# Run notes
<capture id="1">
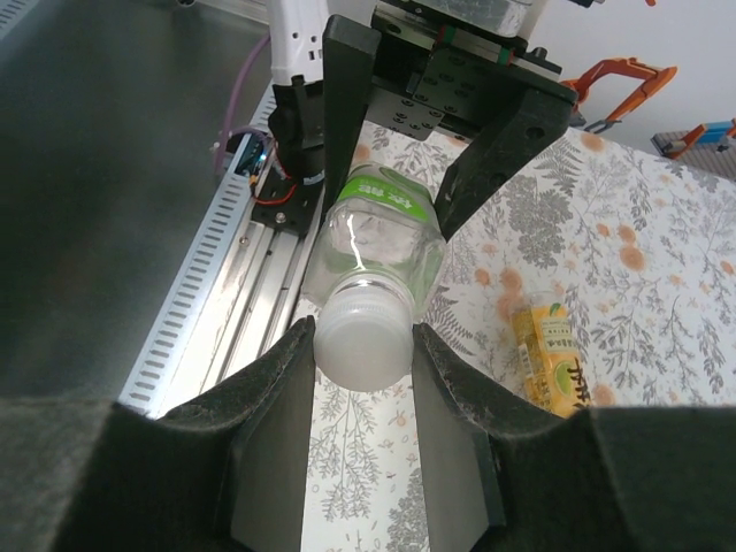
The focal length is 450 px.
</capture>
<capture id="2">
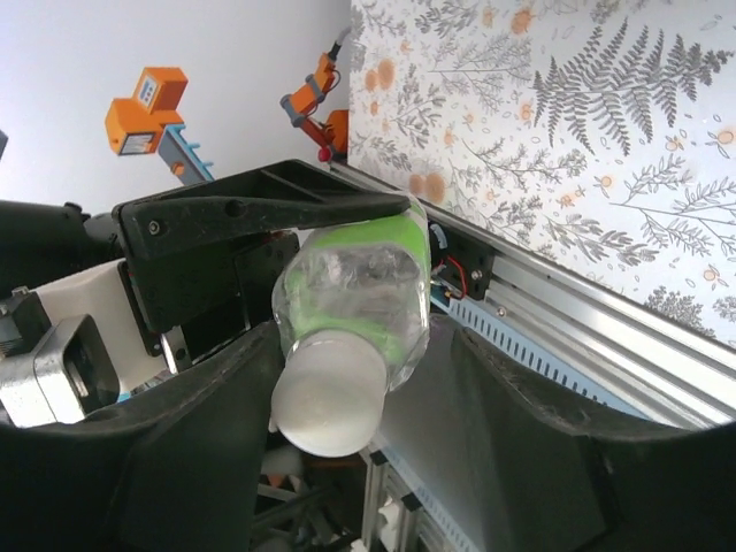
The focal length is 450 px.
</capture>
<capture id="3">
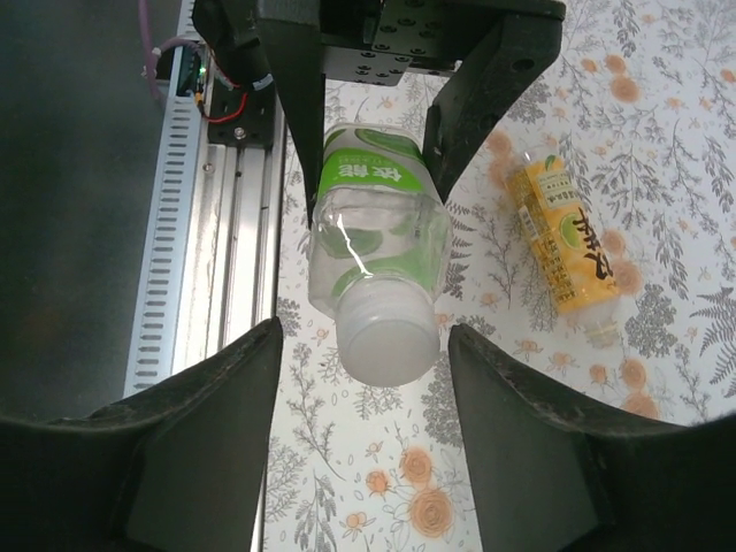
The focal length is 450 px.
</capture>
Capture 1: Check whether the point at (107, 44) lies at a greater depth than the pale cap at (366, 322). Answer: Yes
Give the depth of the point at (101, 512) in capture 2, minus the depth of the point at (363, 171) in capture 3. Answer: -128 millimeters
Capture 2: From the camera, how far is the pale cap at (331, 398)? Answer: 124 millimeters
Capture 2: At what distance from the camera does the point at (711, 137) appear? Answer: 310 millimeters
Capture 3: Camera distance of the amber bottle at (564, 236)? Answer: 443 millimeters
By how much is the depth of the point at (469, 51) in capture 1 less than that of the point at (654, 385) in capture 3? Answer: 296 millimeters
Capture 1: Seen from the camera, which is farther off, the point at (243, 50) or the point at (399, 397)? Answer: The point at (243, 50)
